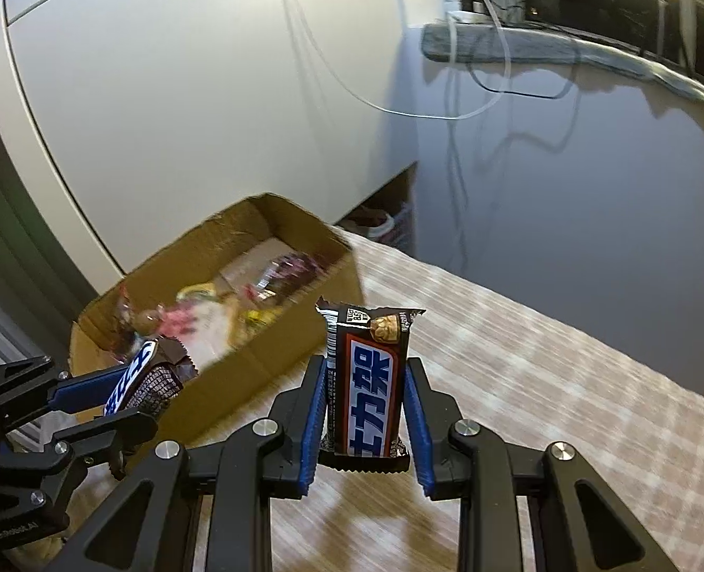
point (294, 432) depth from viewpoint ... 7.8 centimeters
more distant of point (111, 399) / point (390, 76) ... point (390, 76)
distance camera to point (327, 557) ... 14.5 centimeters
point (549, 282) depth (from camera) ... 65.5 centimeters
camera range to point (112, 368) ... 12.8 centimeters
